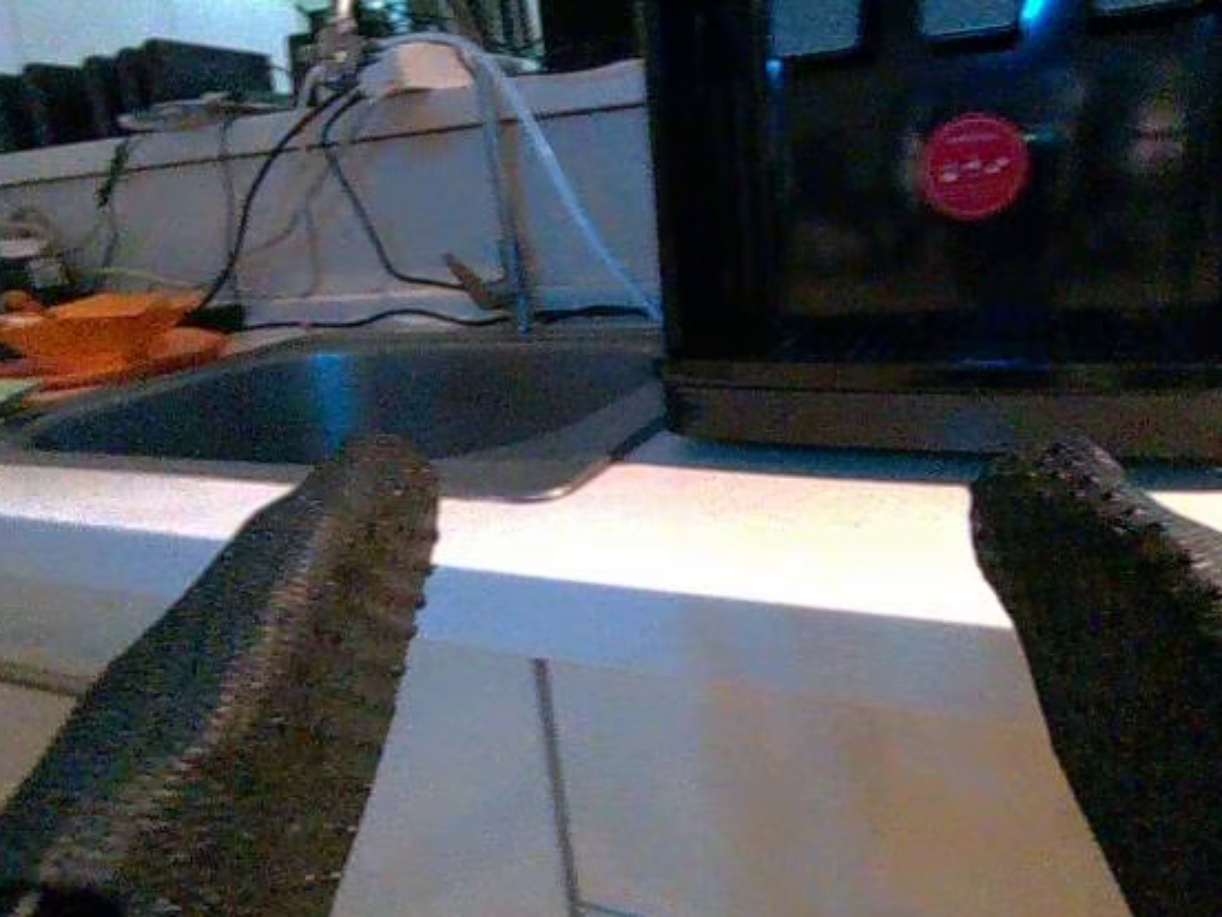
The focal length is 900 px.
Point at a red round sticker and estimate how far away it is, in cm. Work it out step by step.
Pixel: (977, 162)
Edges: (915, 166), (1030, 166)
Apparent size = 1030 - 915 = 115 px
Actual size: about 5.0 cm
Distance = focal length * actual size / apparent size = 900 * 5.0 / 115 = 39.1 cm
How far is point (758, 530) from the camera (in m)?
0.356
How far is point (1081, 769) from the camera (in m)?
0.083
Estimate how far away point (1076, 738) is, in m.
0.084
